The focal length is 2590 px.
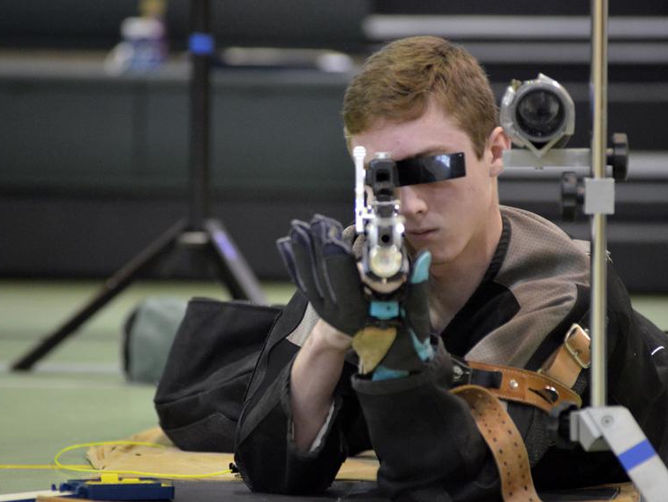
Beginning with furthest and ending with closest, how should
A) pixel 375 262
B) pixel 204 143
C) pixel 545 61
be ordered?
pixel 545 61 > pixel 204 143 > pixel 375 262

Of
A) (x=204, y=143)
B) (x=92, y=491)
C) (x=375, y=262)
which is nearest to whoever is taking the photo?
(x=375, y=262)

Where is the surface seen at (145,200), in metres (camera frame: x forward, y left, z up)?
(17.43, 1.27, 0.34)

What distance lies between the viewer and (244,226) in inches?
683

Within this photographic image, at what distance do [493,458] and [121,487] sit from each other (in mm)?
671

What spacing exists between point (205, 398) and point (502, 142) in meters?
1.71

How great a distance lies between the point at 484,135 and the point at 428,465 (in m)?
0.63

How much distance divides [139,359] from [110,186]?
897 centimetres

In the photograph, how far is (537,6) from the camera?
16795mm

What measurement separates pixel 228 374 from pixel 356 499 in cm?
168

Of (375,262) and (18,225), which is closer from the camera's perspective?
(375,262)

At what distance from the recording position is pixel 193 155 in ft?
30.5

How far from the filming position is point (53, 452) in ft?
20.3

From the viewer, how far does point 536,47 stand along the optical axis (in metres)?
16.7

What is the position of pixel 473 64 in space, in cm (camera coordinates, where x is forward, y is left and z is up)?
(456, -25, 33)

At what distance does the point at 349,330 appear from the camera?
382 centimetres

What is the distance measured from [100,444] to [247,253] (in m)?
11.1

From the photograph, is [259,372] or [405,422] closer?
[405,422]

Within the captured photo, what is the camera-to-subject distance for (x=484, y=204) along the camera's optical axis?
4452 millimetres

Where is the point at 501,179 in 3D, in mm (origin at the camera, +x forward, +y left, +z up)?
(16371, -1059, 449)

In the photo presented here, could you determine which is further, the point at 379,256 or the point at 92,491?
the point at 92,491

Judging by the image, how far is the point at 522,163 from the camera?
411 cm

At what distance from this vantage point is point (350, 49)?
56.5ft
